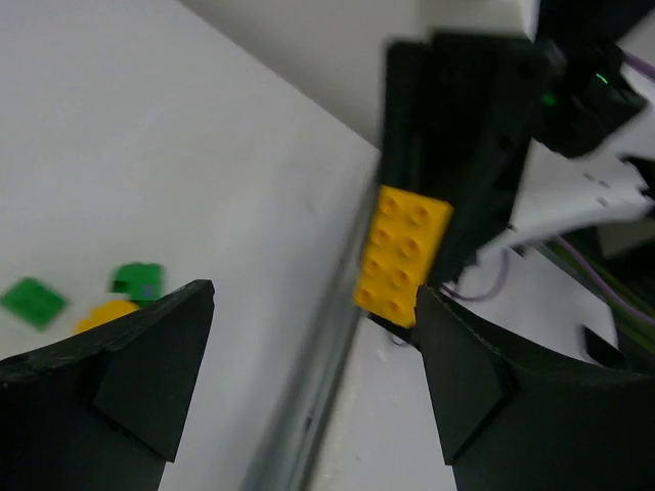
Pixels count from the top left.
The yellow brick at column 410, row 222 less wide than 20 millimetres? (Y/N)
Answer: N
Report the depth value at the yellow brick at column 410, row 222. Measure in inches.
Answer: 7.9
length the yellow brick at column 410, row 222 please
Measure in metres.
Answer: 0.065
